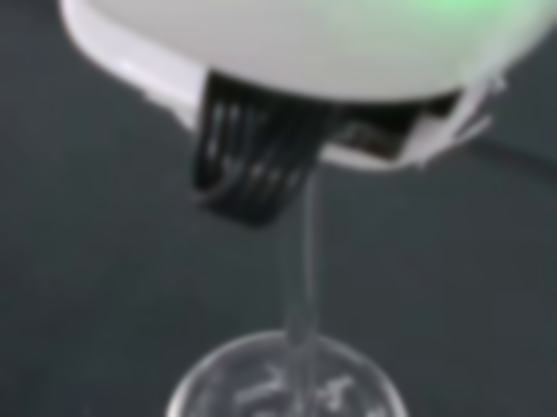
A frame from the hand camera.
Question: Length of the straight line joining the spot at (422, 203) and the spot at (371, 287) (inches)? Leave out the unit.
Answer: 2.4

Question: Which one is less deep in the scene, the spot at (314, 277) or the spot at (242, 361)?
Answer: spot at (242, 361)

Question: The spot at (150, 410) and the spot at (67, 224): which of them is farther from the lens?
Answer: spot at (67, 224)

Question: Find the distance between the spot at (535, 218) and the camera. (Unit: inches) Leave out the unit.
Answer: 17.0

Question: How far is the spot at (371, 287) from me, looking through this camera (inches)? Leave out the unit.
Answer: 15.7

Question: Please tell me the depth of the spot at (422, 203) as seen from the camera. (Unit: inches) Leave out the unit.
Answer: 17.2

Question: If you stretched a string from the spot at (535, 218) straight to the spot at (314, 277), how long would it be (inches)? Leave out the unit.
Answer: 4.4

